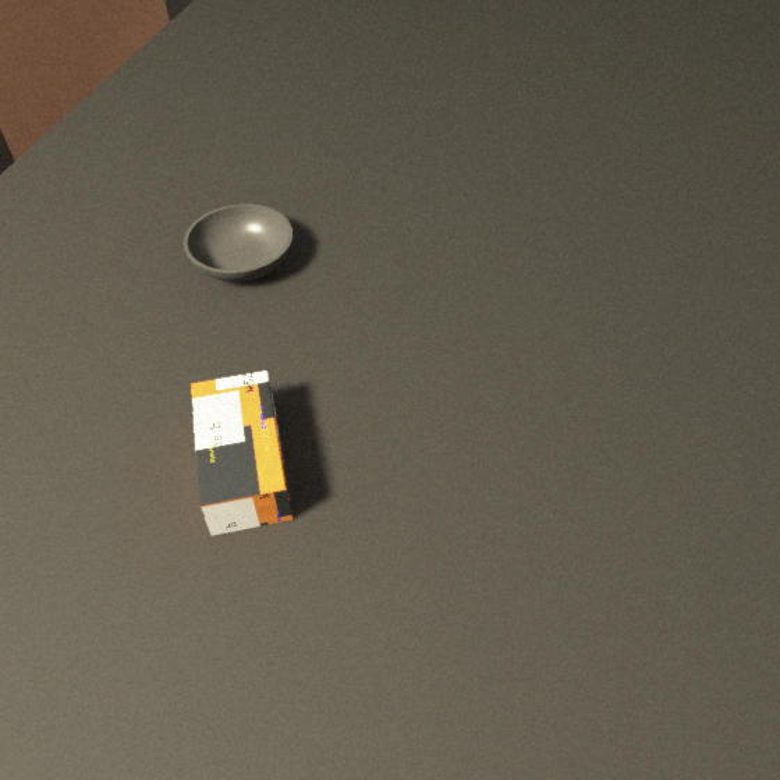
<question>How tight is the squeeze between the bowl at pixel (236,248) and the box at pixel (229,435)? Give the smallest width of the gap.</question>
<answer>0.108 m</answer>
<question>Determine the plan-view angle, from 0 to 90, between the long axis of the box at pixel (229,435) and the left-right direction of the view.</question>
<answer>77°</answer>
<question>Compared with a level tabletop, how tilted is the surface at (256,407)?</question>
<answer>0°</answer>
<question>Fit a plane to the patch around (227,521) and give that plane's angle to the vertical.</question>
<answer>0°</answer>
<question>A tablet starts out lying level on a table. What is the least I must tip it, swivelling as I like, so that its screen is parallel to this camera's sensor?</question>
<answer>40°</answer>
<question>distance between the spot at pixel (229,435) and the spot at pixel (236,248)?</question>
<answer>0.211 m</answer>
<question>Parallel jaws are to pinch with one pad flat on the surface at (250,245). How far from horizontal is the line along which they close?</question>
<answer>88°</answer>
